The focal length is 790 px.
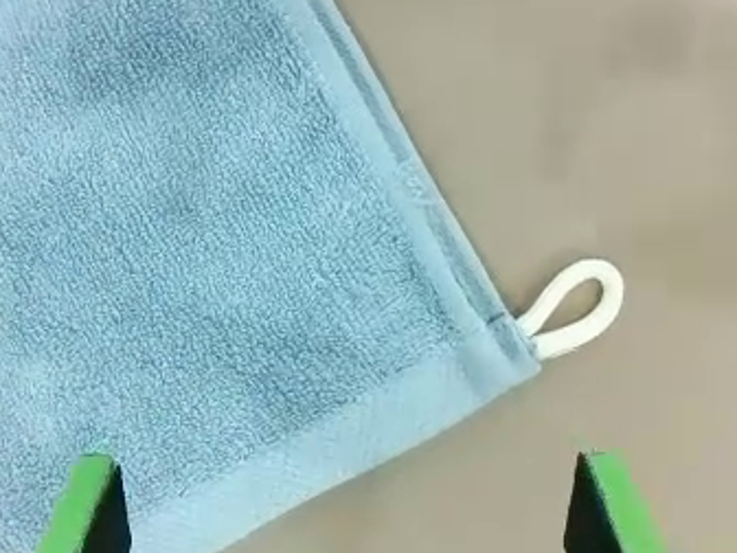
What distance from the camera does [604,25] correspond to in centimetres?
20.1

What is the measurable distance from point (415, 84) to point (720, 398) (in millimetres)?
132

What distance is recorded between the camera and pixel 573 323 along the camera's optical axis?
8.57 inches

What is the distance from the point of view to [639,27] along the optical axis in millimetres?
202

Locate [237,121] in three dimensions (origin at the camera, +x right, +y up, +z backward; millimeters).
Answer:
(-33, 40, -199)

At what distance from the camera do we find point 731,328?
223 millimetres

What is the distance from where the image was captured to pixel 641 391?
0.737ft

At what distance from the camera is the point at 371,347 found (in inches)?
8.41

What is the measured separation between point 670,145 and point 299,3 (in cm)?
10.8

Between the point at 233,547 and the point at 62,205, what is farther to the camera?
the point at 233,547

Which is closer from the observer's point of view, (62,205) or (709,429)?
(62,205)

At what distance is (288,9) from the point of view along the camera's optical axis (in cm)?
19.3

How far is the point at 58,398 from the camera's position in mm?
211

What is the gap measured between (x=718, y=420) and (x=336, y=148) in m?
0.143

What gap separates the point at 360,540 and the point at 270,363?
0.203 feet

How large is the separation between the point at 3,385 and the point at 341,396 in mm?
96

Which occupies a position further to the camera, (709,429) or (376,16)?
(709,429)

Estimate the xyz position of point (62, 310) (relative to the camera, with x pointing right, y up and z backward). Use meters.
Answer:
(-0.083, -0.009, -0.207)

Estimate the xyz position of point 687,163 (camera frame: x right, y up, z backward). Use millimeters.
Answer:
(90, 31, -211)

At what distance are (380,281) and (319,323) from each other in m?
0.020

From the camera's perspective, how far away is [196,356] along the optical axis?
0.211 meters
